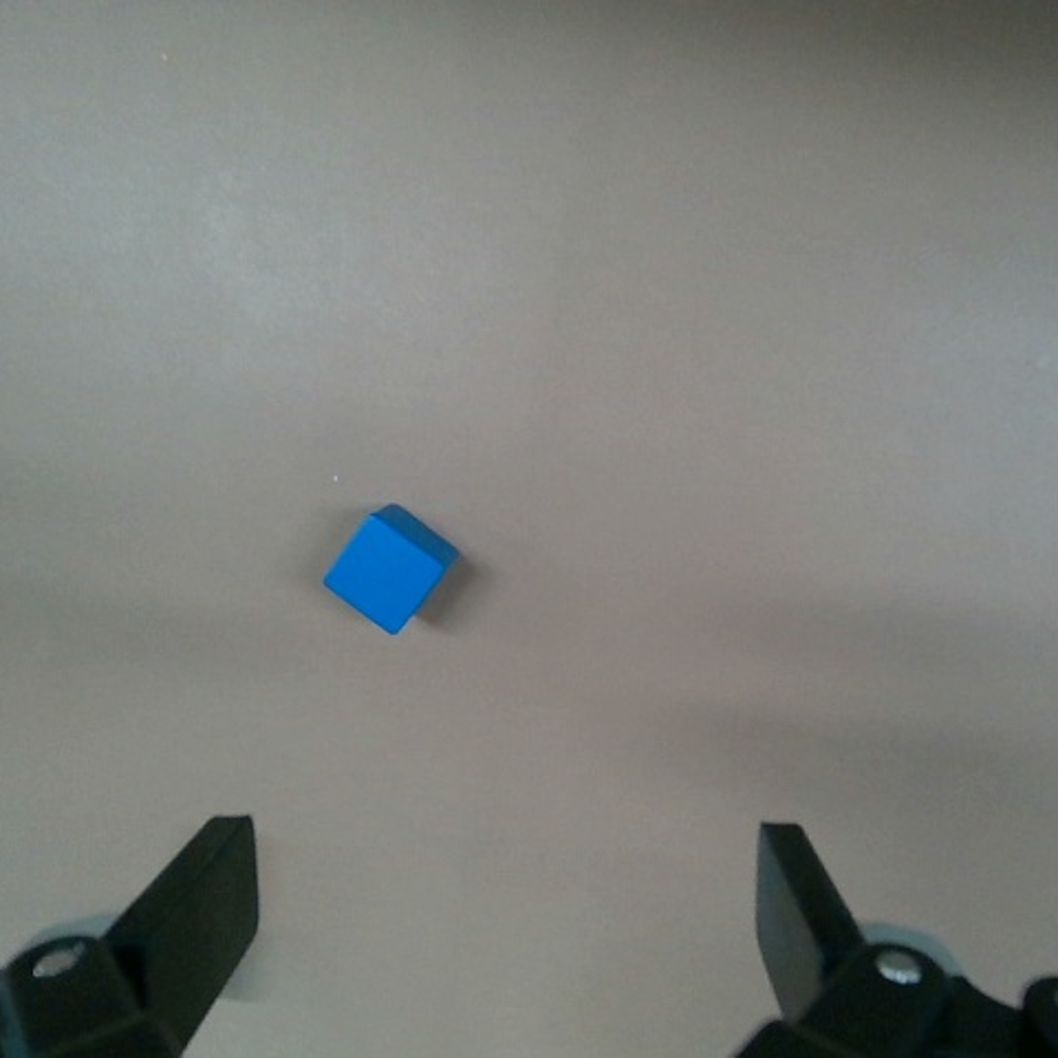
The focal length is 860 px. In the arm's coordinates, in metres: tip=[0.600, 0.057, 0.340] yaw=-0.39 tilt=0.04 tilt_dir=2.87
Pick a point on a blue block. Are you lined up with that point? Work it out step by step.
Blue block: at (391, 574)
Where the gripper would land: (570, 563)
Offset right in the picture ≈ -0.095 m
Offset up in the picture ≈ 0.003 m
Picture right, in the arm's axes = (cos(yaw), sin(yaw)) = (cos(-0.39), sin(-0.39)) = (0.925, -0.380)
Picture up, in the arm's axes = (-sin(yaw), cos(yaw)) = (0.380, 0.925)
Move = offset right × picture right + offset up × picture up = -0.095 × (0.925, -0.380) + 0.003 × (0.380, 0.925) = (-0.087, 0.039) m
Target = tip + move = (0.600, 0.057) + (-0.087, 0.039) = (0.513, 0.096) m
Distance to move = √((-0.087)² + 0.039²) = 0.095 m
Lined up (within 0.02 m)? 0.095 ≥ 0.02, so no
